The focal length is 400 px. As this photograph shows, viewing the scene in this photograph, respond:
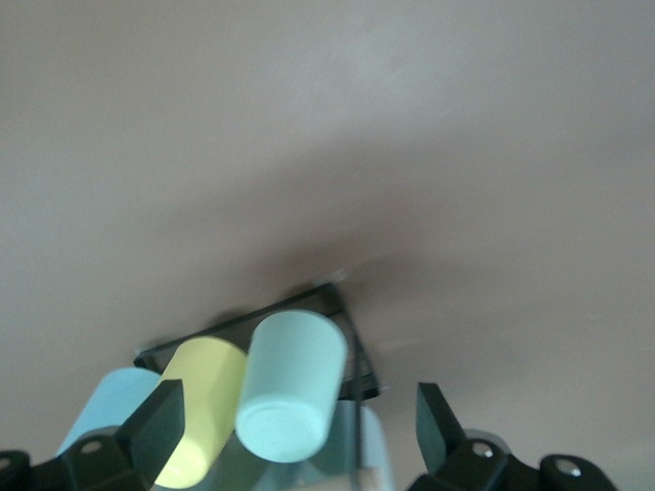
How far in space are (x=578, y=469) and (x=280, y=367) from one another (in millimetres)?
189

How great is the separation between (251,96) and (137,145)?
114mm

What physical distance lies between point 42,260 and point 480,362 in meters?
0.458

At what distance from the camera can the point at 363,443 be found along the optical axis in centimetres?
29.7

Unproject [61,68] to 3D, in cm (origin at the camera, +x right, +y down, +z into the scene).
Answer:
(-23.1, -15.4, 33.8)

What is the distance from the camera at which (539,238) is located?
1.200ft

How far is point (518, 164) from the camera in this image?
346 mm

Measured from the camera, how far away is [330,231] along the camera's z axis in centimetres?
37.2

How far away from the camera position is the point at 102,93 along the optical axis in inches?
13.50

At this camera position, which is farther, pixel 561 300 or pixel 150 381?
pixel 561 300

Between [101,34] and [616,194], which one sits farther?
[616,194]

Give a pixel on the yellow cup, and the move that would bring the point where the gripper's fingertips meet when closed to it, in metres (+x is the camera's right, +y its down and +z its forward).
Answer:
(205,395), offset (-0.077, 0.045, 0.115)

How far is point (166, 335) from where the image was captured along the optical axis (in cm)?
41.5

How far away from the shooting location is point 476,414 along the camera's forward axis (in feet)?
1.405

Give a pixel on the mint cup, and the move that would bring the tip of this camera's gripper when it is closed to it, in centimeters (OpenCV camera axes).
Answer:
(292, 389), offset (-1.3, 2.8, 8.1)

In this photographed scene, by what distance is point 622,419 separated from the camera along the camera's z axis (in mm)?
422

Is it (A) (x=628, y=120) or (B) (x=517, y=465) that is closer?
(B) (x=517, y=465)

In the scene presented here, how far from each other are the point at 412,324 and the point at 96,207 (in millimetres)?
328

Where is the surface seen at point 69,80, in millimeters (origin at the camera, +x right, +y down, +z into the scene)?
(-227, -145, 341)
